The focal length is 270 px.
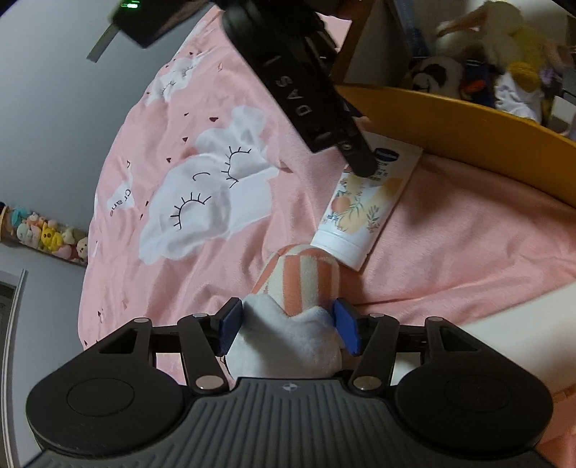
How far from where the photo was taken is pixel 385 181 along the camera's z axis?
19.1 centimetres

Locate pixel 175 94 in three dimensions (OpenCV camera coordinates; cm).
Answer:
(-30.0, -38.6, 58.6)

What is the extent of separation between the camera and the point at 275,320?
13.4 centimetres

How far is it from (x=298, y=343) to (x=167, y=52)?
7.142 feet

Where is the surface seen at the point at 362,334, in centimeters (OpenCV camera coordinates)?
(3.0, 3.9, 10.5)

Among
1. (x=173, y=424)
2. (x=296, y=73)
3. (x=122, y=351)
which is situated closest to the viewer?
(x=173, y=424)

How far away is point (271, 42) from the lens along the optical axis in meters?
0.09

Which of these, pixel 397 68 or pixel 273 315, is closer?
pixel 273 315

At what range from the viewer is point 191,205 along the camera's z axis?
312mm

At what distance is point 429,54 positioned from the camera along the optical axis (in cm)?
15.9

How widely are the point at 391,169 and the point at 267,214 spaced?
131 mm

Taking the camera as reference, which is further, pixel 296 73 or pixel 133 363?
pixel 296 73

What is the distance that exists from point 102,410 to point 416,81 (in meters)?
0.23

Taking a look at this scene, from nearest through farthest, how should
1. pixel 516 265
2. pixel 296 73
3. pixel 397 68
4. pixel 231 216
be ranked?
pixel 296 73, pixel 516 265, pixel 397 68, pixel 231 216

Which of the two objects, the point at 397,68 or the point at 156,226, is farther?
the point at 156,226

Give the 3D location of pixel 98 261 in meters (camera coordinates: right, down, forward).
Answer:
(-0.489, 0.051, 0.565)

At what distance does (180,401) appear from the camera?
5.2 cm

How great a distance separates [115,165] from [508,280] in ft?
2.70

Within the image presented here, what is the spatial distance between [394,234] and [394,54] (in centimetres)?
13.9

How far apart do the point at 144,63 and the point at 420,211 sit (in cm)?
212.0

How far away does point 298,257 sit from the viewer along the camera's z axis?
14.4cm

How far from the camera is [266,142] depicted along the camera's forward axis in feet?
0.92

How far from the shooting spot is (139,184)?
1.674ft
